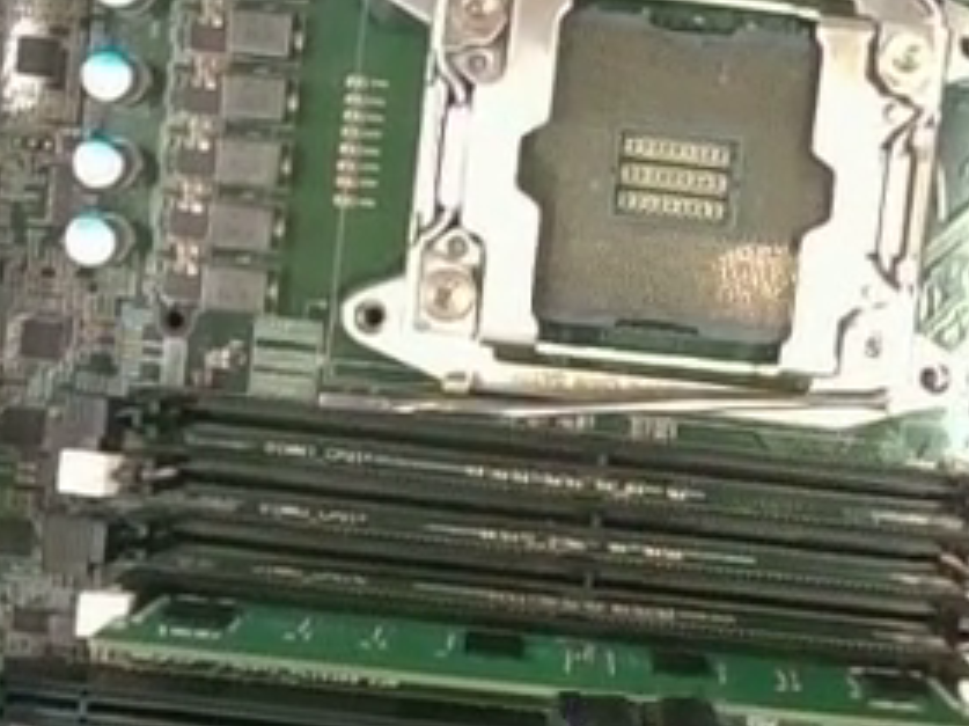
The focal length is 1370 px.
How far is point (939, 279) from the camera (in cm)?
22.8
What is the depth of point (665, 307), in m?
0.225
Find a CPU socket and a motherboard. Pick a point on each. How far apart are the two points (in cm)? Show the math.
CPU socket: pixel (675, 161), depth ≈ 22.4 cm
Motherboard: pixel (553, 154), depth ≈ 22.3 cm
Offset in the image plane ≈ 2.0 cm
Depth offset = 22.4 - 22.3 = 0.1 cm
Total distance = √(offset in the image plane² + depth offset²) = √(2.0² + 0.1²) = 2.0 cm
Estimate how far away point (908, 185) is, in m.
0.224
